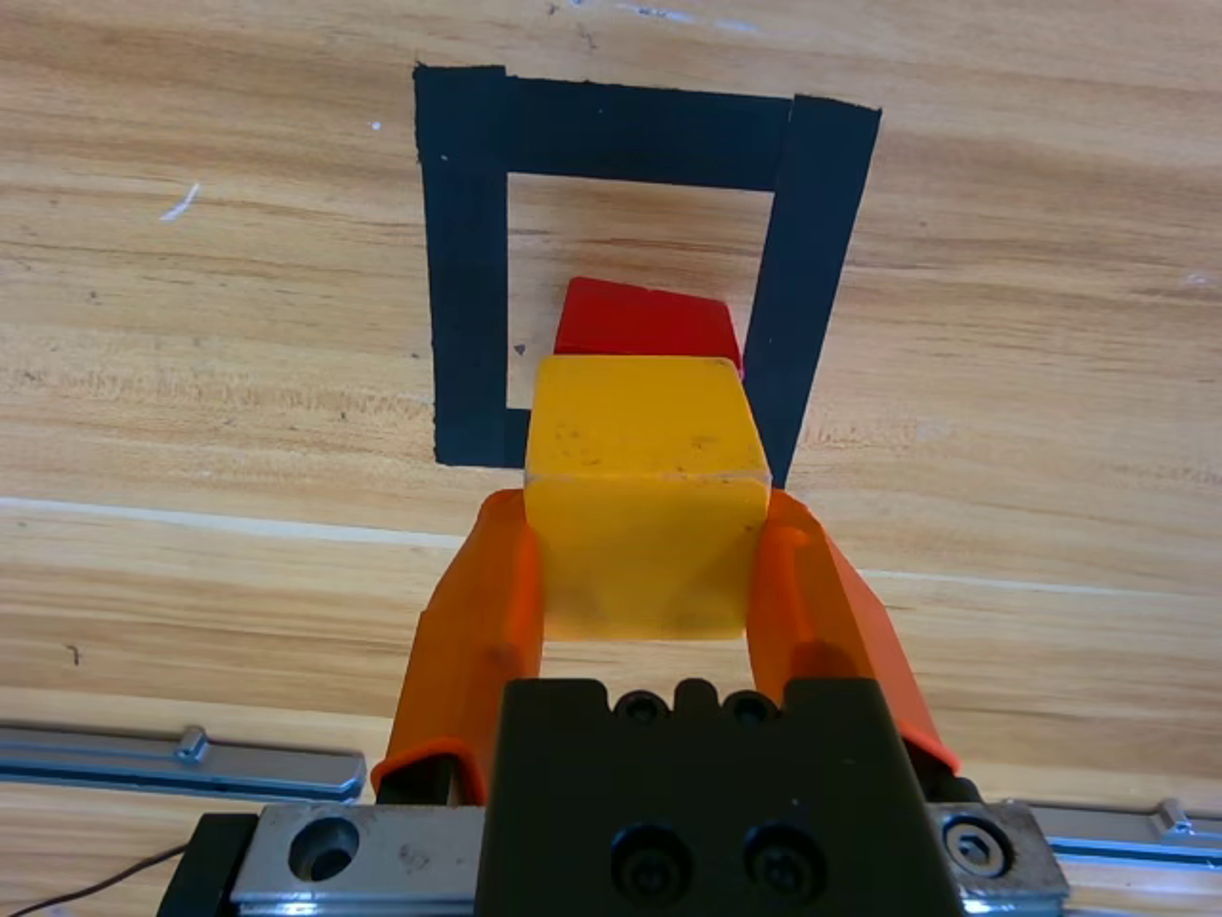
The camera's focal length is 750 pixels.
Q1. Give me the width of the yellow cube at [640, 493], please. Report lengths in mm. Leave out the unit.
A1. 41

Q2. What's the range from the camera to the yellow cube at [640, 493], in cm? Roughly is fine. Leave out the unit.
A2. 13

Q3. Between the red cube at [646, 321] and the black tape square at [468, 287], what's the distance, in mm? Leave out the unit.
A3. 47

